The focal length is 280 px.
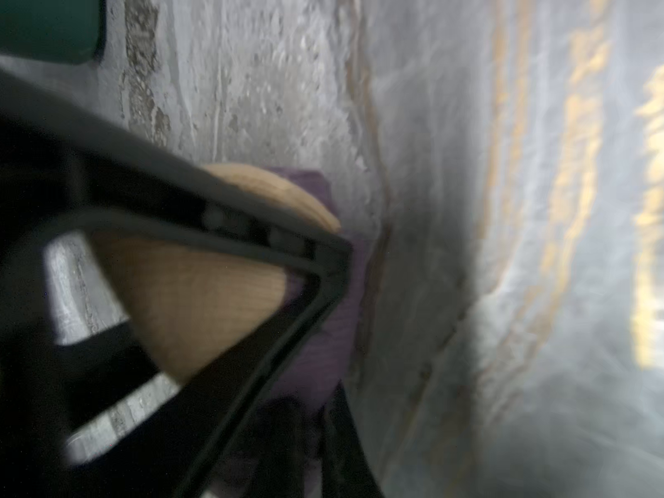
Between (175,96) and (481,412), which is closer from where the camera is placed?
(481,412)

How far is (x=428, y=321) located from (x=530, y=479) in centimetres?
4.2

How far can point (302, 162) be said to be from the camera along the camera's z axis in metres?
0.08

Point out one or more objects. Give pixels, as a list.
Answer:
- purple sock (314, 345)

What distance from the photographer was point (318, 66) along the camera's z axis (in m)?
0.07

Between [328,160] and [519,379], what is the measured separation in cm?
6.8

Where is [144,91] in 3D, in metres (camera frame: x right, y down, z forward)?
(-0.083, -0.065, 0.116)

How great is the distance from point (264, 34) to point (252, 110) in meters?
0.02

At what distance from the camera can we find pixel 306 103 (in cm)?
7.7

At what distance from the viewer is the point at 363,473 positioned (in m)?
0.07

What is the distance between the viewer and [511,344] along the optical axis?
6.7cm

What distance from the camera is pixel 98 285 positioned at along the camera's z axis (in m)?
0.21

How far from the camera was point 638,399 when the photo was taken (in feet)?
0.19

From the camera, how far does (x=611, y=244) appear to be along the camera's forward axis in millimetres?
54

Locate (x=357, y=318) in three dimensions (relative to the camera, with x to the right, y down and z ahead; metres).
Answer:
(0.007, 0.018, 0.082)

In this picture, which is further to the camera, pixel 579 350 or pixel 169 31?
pixel 169 31

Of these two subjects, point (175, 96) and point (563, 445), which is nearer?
point (563, 445)

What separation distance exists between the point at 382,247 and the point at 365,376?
0.04 metres
